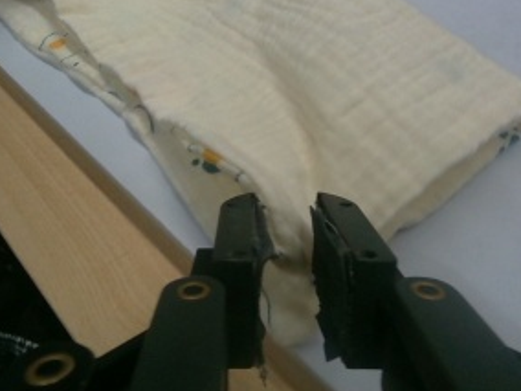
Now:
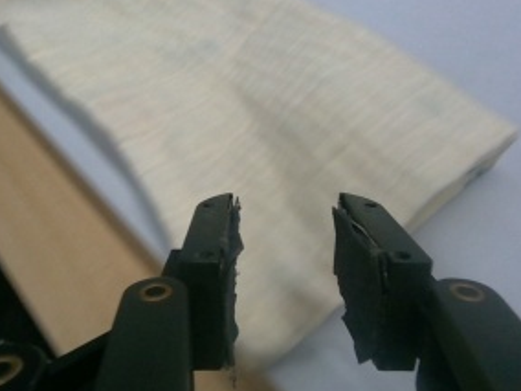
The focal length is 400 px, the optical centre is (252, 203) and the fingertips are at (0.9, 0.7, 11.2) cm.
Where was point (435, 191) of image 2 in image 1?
[450, 164]
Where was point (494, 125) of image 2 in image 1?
[516, 94]
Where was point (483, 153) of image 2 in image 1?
[504, 123]
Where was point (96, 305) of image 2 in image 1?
[113, 296]
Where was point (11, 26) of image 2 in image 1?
[22, 16]
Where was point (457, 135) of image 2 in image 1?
[478, 102]
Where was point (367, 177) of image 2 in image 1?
[381, 140]
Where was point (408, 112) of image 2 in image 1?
[428, 75]
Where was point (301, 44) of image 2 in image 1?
out of view
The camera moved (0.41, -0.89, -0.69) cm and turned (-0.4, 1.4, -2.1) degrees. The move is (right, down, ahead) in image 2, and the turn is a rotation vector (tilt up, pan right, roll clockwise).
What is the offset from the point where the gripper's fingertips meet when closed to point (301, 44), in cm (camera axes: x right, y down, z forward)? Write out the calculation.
Match in image 1: out of view, so can't triangulate
Estimated depth ≈ 21.7 cm
Right of the camera = (x - centre x) · depth / focal length = (301 - 252) · 21.7 / 400 = 2.7 cm
Down from the camera = (y - centre y) · depth / focal length = (44 - 203) · 21.7 / 400 = -8.6 cm
From the fingertips = (right, down, depth) - fingertips = (2.7, -8.6, 21.7) - (0.9, 0.7, 11.2) = (1.8, -9.3, 10.5) cm
Between the fingers? no
